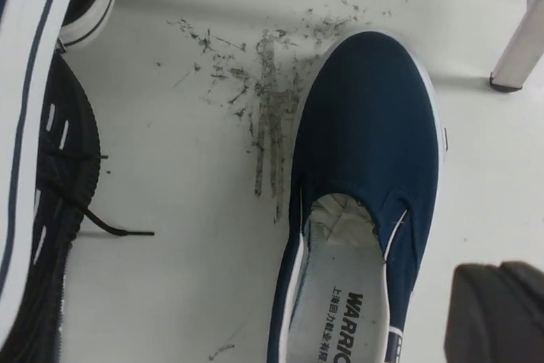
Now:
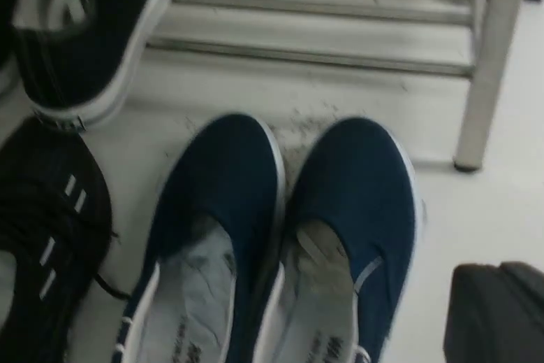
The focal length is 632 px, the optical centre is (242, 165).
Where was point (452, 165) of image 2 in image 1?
[488, 82]
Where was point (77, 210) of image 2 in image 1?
[61, 146]
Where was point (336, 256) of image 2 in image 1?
[352, 205]
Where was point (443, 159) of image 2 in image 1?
[478, 76]
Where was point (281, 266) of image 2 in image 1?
[300, 234]
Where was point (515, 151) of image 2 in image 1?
out of view
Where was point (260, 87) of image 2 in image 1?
out of view
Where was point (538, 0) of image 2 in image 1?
out of view
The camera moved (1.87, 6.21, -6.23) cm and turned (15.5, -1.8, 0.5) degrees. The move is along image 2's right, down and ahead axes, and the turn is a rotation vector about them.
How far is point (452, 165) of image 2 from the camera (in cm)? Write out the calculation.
In image 1: (488, 82)
Lens distortion: small
Corrected for the turn = (488, 82) rotated by (-15.5, 1.8, -0.5) degrees = (511, 252)
Disparity in y = 252 - 165 = 87 px
Pixels from centre = 252 - 165 = 87 px
Depth = (focal length * move down - pixels from centre * move ahead) / disparity = (632 * 6.21 - 87 * (-6.23)) / 87 = (3924.72 - (-542.01)) / 87 = 4466.73 / 87 = 51.3 cm
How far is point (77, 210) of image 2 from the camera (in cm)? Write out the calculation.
In image 1: (61, 146)
Lens distortion: small
Corrected for the turn = (61, 146) rotated by (-15.5, 1.8, -0.5) degrees = (78, 321)
Disparity in y = 321 - 210 = 111 px
Pixels from centre = 321 - 165 = 156 px
Depth = (focal length * move down - pixels from centre * move ahead) / disparity = (632 * 6.21 - 156 * (-6.23)) / 111 = (3924.72 - (-971.88)) / 111 = 4896.6 / 111 = 44.1 cm
